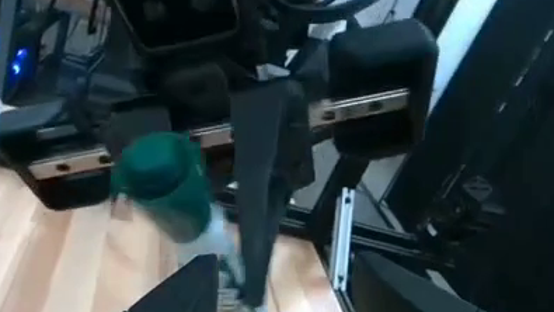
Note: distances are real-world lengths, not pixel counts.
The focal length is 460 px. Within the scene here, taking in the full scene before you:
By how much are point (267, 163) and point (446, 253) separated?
2.398 ft

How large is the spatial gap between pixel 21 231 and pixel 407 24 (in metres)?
0.471

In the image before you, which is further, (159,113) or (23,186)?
(23,186)

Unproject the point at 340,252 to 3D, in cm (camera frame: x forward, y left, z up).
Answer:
(66.6, -9.2, -14.2)

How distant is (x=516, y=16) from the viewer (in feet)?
8.458

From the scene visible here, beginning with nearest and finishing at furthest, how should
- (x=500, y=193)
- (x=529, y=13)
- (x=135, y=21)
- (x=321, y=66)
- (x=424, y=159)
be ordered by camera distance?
(x=135, y=21) → (x=321, y=66) → (x=500, y=193) → (x=529, y=13) → (x=424, y=159)

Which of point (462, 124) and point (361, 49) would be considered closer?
point (361, 49)

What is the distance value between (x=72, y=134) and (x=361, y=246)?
0.625 m

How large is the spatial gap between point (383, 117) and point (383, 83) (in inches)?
0.71

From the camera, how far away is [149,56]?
188 mm

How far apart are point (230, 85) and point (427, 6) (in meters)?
0.487

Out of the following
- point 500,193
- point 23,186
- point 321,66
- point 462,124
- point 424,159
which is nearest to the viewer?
point 321,66

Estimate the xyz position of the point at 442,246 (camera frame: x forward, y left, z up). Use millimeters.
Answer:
(803, -289, -160)

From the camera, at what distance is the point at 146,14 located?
0.574ft

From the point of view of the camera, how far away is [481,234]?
78.5cm

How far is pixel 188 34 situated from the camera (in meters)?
0.184

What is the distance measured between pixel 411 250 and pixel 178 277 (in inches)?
30.44

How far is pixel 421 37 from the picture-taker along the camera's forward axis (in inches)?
7.27

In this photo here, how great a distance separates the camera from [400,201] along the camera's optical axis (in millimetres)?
3113

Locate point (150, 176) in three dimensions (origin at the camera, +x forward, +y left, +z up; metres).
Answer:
(0.093, 0.026, -0.004)

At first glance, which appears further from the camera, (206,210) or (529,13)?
(529,13)

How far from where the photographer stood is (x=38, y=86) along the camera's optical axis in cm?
241.9

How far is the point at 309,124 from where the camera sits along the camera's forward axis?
0.199 m
